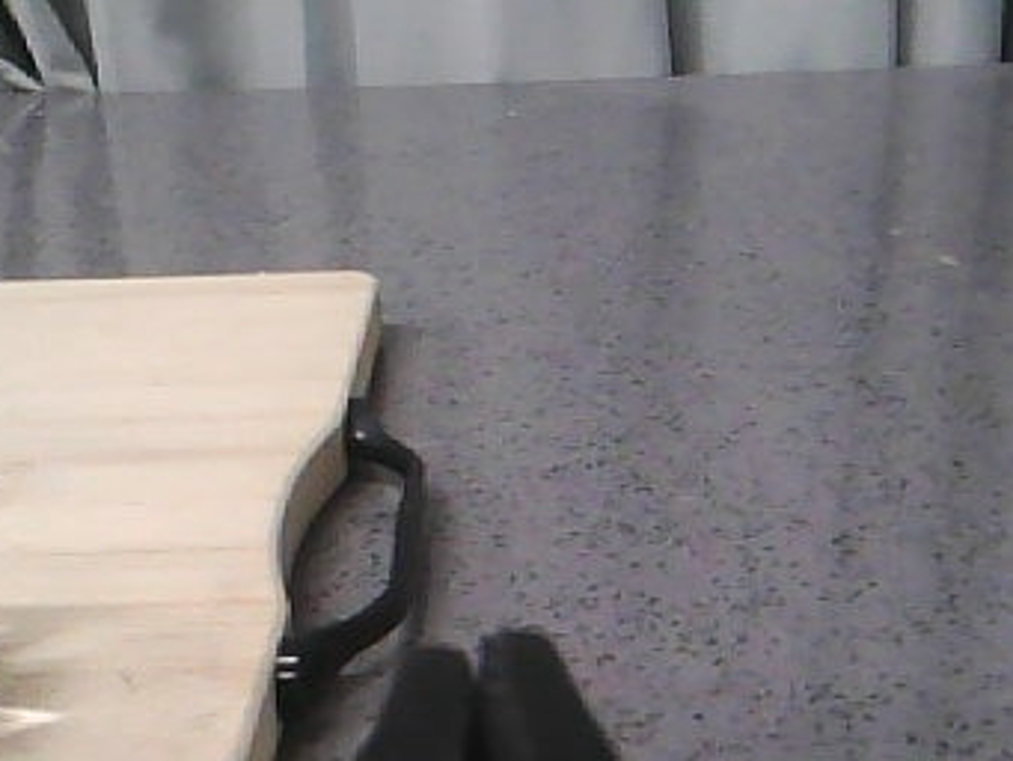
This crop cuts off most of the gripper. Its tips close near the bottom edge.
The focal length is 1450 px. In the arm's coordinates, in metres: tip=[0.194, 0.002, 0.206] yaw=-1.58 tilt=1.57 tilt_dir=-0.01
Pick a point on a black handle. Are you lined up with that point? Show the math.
Black handle: at (322, 649)
Spot straight below the gripper: below the picture
Offset right in the picture ~ -0.036 m
Offset up in the picture ~ 0.131 m
Picture right, in the arm's axes = (cos(yaw), sin(yaw)) = (cos(-1.58), sin(-1.58)) = (-0.009, -1.000)
Picture up, in the arm's axes = (-sin(yaw), cos(yaw)) = (1.000, -0.009)
Move = offset right * picture right + offset up * picture up = -0.036 * (-0.009, -1.000) + 0.131 * (1.000, -0.009) = (0.131, 0.035) m
New position = tip + move = (0.194, 0.002) + (0.131, 0.035) = (0.325, 0.037) m
Length of the move = sqrt(0.131**2 + 0.035**2) = 0.136 m
Lined up (within 0.02 m)? 0.136 >= 0.02, so no
